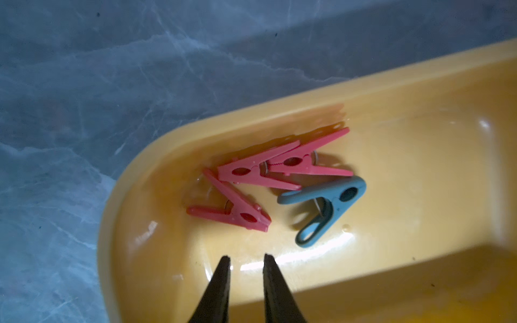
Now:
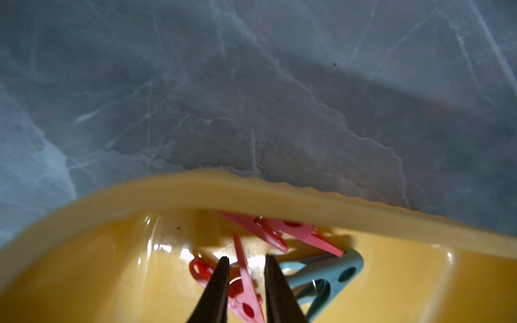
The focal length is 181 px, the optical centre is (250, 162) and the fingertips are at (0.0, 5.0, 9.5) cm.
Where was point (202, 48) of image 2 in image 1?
[175, 71]
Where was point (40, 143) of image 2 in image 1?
[99, 177]
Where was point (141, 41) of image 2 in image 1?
[137, 85]
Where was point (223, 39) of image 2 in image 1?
[187, 58]
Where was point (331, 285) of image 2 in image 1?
[333, 204]
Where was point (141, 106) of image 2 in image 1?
[150, 128]
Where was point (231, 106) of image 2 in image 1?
[208, 101]
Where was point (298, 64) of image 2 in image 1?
[246, 48]
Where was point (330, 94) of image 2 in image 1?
[281, 58]
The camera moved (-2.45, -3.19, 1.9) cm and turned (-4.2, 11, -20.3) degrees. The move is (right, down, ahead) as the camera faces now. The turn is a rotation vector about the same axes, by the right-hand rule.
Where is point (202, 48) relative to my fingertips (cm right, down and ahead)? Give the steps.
In image 1: (175, 71)
Lens distortion: small
Without the rotation = (175, 71) rotated by (4.2, -11, 20.3) degrees = (172, 15)
Disparity in y = 15 - 48 = -33 px
Pixels from centre = 15 - 162 = -147 px
Depth = (focal length * move down - pixels from centre * move ahead) / disparity = (181 * (-3.19) - (-147) * 1.9) / (-33) = (-577.39 - (-279.3)) / (-33) = -298.09 / (-33) = 9.0 cm
Right of the camera ~ -2.4 cm
Down from the camera ~ -5.3 cm
From the fingertips = (right, down, depth) - fingertips = (-2.4, -5.3, 9.0) - (0.0, 5.0, 9.5) = (-2.4, -10.3, -0.5) cm
Is that point where the fingertips would close? no
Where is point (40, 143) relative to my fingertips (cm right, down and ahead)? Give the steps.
In image 1: (99, 177)
Lens distortion: small
Without the rotation = (99, 177) rotated by (4.2, -11, 20.3) degrees = (35, 93)
Disparity in y = 93 - 143 = -50 px
Pixels from centre = 93 - 162 = -69 px
Depth = (focal length * move down - pixels from centre * move ahead) / disparity = (181 * (-3.19) - (-69) * 1.9) / (-50) = (-577.39 - (-131.1)) / (-50) = -446.29 / (-50) = 8.9 cm
Right of the camera = (x - centre x) * depth / focal length = (40 - 250) * 8.9 / 181 = -10.3 cm
Down from the camera = (y - centre y) * depth / focal length = (143 - 162) * 8.9 / 181 = -0.9 cm
From the fingertips = (right, down, depth) - fingertips = (-10.3, -0.9, 8.9) - (0.0, 5.0, 9.5) = (-10.3, -5.9, -0.6) cm
Is that point where the fingertips would close? no
